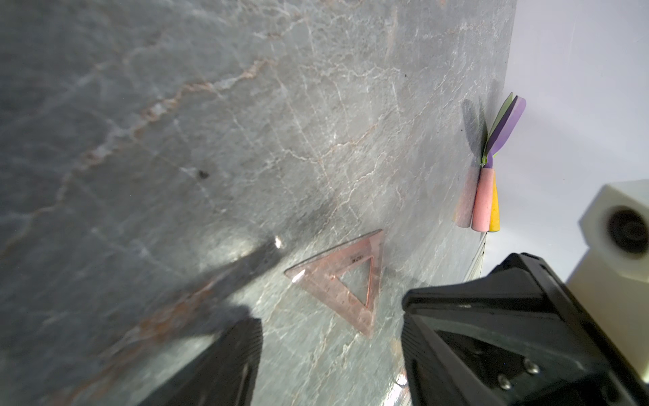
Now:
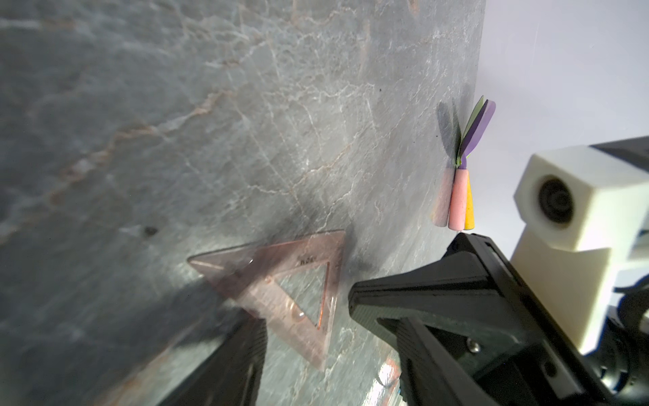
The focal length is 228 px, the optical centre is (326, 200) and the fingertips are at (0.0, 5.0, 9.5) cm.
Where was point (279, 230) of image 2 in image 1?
[307, 196]
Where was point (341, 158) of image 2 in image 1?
[366, 137]
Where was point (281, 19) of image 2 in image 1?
[317, 0]
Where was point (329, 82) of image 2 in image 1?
[357, 62]
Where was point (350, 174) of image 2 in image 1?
[373, 154]
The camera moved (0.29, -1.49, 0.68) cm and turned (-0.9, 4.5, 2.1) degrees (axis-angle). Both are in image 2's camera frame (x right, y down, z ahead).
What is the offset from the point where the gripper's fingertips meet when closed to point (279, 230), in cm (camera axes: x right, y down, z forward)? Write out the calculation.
Match in image 1: (307, 196)
Lens distortion: small
Corrected for the turn = (307, 196) rotated by (0.9, -4.5, -2.1) degrees = (289, 193)
Shift in y = 193 - 230 = -37 px
Pixels from centre = 193 - 200 = -7 px
Depth = (focal length * move down - pixels from centre * move ahead) / shift = (228 * (-1.49) - (-7) * 0.68) / (-37) = (-339.72 - (-4.76)) / (-37) = -334.96 / (-37) = 9.1 cm
Right of the camera = (x - centre x) * depth / focal length = (279 - 326) * 9.1 / 228 = -1.9 cm
Down from the camera = (y - centre y) * depth / focal length = (230 - 200) * 9.1 / 228 = 1.2 cm
Offset = (right, down, depth) - fingertips = (-1.9, 1.2, 9.1) - (0.0, 5.0, 9.5) = (-1.9, -3.8, -0.4) cm
Between the fingers? no
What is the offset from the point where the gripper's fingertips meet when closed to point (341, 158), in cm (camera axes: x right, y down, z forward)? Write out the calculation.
Match in image 1: (366, 137)
Lens distortion: small
Corrected for the turn = (366, 137) rotated by (0.9, -4.5, -2.1) degrees = (346, 133)
Shift in y = 133 - 158 = -25 px
Pixels from centre = 133 - 200 = -67 px
Depth = (focal length * move down - pixels from centre * move ahead) / shift = (228 * (-1.49) - (-67) * 0.68) / (-25) = (-339.72 - (-45.56)) / (-25) = -294.16 / (-25) = 11.8 cm
Right of the camera ~ 0.8 cm
Down from the camera ~ -2.0 cm
Offset = (right, down, depth) - fingertips = (0.8, -2.0, 11.8) - (0.0, 5.0, 9.5) = (0.8, -7.0, 2.3) cm
Between the fingers? no
